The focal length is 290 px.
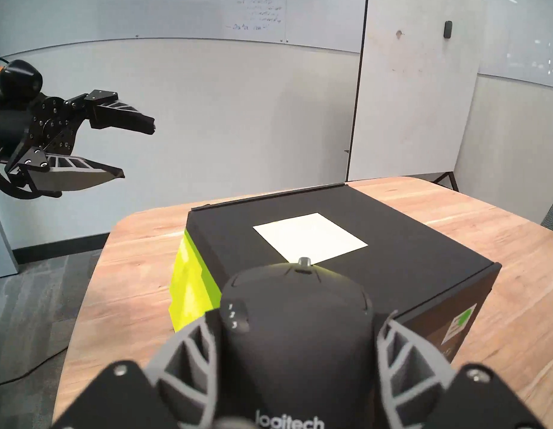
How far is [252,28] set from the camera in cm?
172.0

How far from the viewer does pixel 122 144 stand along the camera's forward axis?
5.615ft

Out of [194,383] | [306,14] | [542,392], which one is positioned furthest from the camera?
[306,14]

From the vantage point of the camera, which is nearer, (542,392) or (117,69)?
(542,392)

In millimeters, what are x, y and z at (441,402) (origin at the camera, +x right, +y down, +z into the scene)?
(39, 44, 58)

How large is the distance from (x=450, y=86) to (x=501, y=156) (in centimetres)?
75.8

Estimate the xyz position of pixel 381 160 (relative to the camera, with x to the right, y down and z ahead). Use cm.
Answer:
(79.0, -42.2, 215.9)

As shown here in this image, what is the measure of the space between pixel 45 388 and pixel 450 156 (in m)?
3.102

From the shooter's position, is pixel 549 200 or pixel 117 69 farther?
pixel 549 200

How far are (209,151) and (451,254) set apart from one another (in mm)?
1841

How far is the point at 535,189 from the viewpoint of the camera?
196.8 centimetres

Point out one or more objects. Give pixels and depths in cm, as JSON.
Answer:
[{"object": "mouse", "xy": [295, 345], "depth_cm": 8.8}]

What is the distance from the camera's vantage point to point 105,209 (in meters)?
1.812

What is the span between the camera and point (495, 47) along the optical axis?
2071mm

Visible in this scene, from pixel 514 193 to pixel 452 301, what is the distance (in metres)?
2.697

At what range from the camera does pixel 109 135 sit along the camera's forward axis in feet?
5.456

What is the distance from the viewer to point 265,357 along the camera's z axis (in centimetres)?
8.7

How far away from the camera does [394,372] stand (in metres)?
0.077
